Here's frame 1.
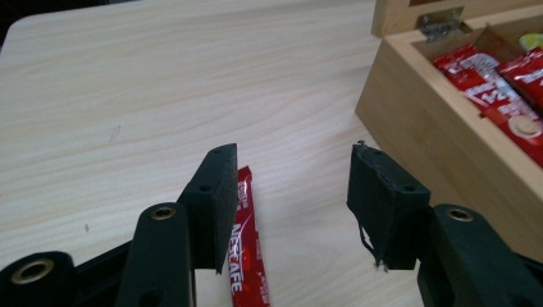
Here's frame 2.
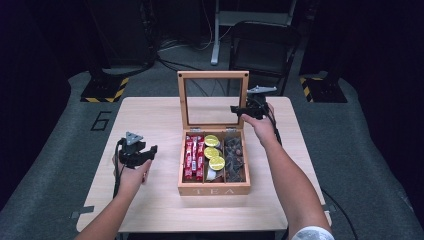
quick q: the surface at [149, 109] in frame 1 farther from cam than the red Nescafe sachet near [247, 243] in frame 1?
yes
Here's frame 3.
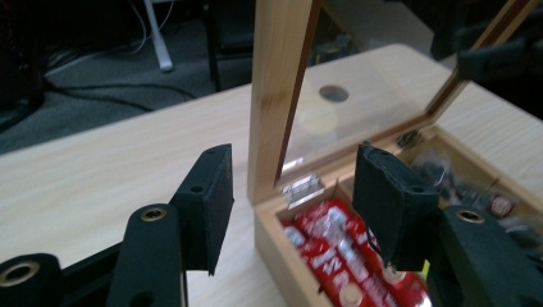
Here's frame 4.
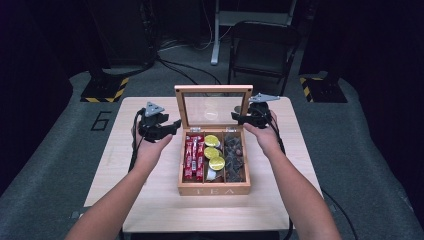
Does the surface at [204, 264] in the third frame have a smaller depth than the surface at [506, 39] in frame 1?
yes
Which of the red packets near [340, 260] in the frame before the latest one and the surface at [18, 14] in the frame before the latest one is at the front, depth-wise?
red packets near [340, 260] in the frame before the latest one
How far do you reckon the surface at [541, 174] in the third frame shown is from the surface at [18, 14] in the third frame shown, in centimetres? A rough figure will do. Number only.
222
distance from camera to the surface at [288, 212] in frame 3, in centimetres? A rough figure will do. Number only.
24
